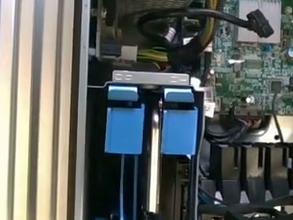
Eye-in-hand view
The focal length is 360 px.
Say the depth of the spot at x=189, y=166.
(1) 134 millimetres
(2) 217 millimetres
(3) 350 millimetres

(2)

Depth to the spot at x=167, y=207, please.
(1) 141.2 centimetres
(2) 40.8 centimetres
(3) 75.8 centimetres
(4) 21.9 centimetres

(4)

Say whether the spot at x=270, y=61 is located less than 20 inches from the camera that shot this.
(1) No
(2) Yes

(2)

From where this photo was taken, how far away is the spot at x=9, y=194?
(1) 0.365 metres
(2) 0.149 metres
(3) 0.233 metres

(1)

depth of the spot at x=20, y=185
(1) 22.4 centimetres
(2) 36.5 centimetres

(2)

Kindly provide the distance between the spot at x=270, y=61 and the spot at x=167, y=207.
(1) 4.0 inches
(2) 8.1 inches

(2)

